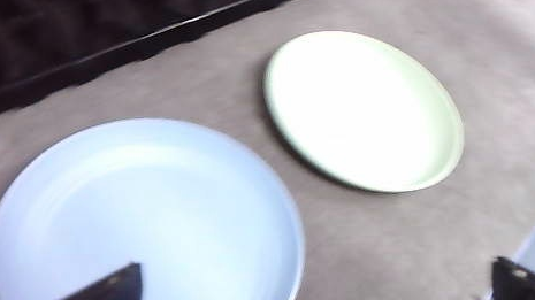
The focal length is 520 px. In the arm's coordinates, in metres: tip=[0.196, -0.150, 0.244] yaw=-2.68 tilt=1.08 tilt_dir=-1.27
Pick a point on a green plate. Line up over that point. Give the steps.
Green plate: at (353, 102)
Spot straight below the gripper: below the picture
Offset right in the picture ~ 0.104 m
Offset up in the picture ~ 0.329 m
Picture right, in the arm's axes = (cos(yaw), sin(yaw)) = (cos(-2.68), sin(-2.68)) = (-0.895, -0.445)
Picture up, in the arm's axes = (-sin(yaw), cos(yaw)) = (0.445, -0.895)
Move = offset right * picture right + offset up * picture up = 0.104 * (-0.895, -0.445) + 0.329 * (0.445, -0.895) = (0.053, -0.341) m
Goal = tip + move = (0.196, -0.150) + (0.053, -0.341) = (0.249, -0.491) m
Length of the move = sqrt(0.053**2 + (-0.341)**2) = 0.345 m
Lined up before moving (within 0.02 m)? 0.345 >= 0.02, so no
